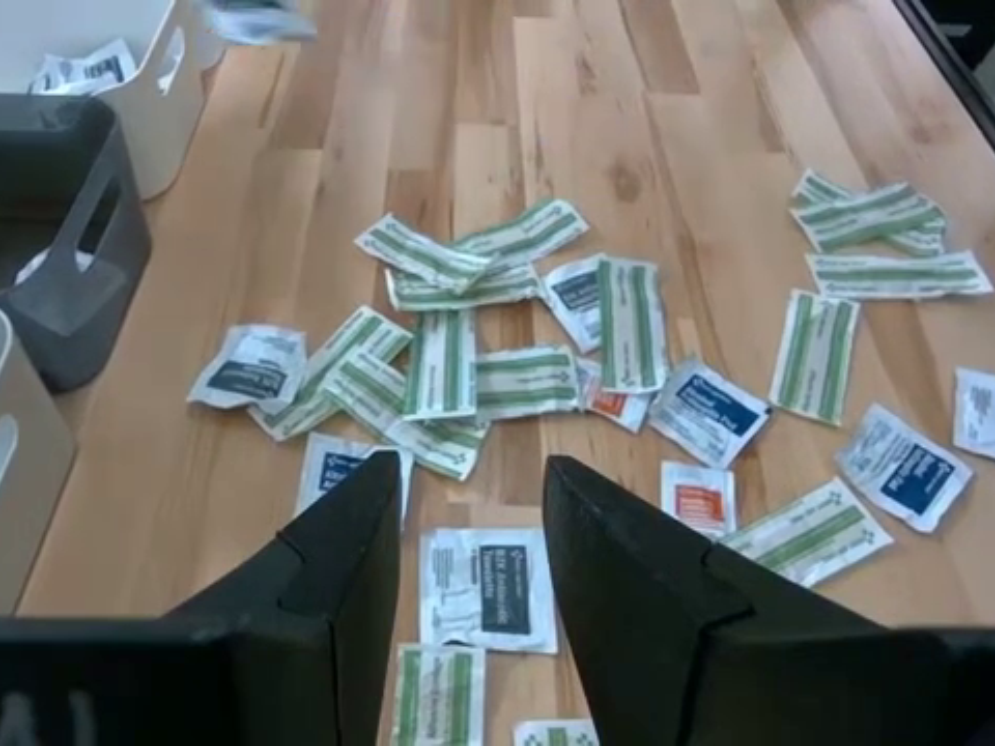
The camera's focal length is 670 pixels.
If the white packet located at [898, 467] were pushed toward the left edge of the photo, would it get horizontally farther from the green-and-white bandage strip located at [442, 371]? Answer: no
A tray lid slides in from the camera's right side. Which is hidden last: the white packet located at [898, 467] or the green-and-white bandage strip? Answer: the green-and-white bandage strip
